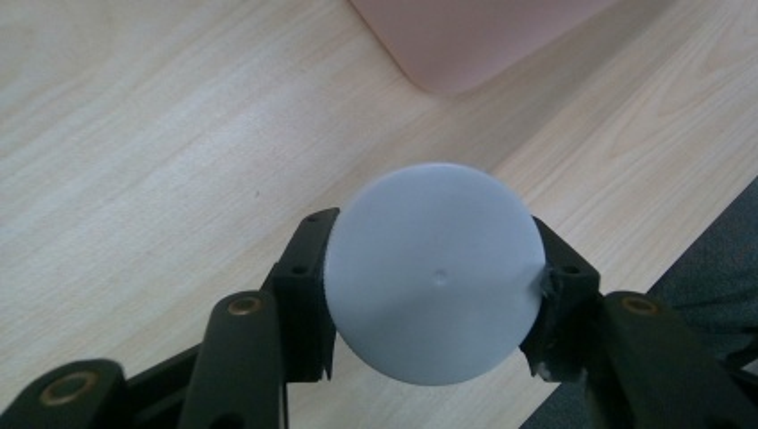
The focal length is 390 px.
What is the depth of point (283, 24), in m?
0.156
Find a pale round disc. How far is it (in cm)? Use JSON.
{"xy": [435, 261], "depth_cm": 7.5}
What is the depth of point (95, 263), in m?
0.139
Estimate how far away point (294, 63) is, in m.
0.157
